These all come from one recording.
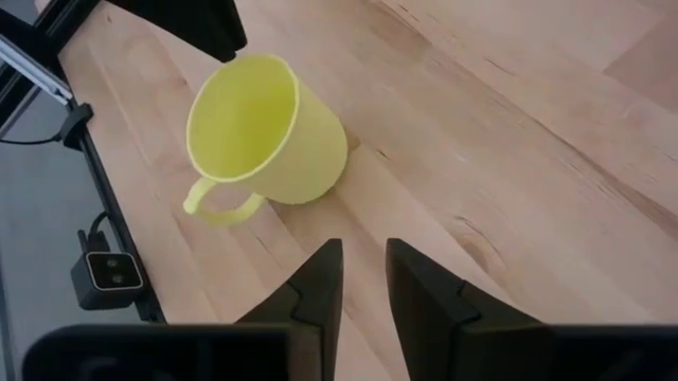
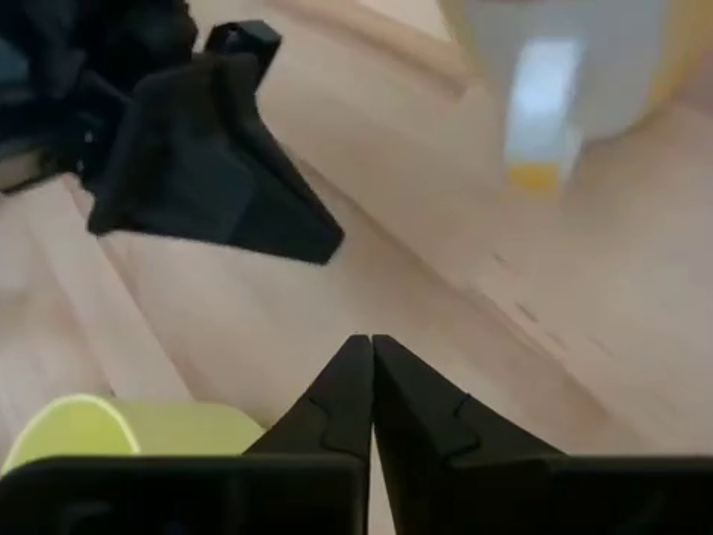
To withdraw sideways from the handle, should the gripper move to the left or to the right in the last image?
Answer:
left
